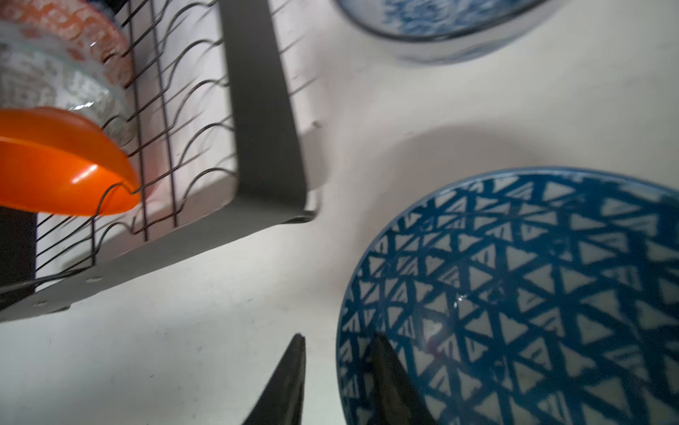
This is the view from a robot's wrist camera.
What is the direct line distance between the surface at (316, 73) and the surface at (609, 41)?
The straight-line distance between the surface at (316, 73) and the surface at (609, 41) is 0.148m.

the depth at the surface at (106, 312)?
From the viewpoint of this photo, the surface at (106, 312) is 0.262m away.

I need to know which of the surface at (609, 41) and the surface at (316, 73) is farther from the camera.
Of the surface at (609, 41) and the surface at (316, 73), the more distant from the viewpoint is the surface at (316, 73).

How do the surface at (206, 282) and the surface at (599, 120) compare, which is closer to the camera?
Of the surface at (206, 282) and the surface at (599, 120), the one in front from the camera's view is the surface at (599, 120).

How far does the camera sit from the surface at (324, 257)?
Measured from the camera, the surface at (324, 257) is 0.155m away.

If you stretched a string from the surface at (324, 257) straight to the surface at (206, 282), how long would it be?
Going straight from the surface at (324, 257) to the surface at (206, 282) covers 0.113m.

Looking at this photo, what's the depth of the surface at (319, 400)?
In this image, the depth of the surface at (319, 400) is roughly 0.149m.

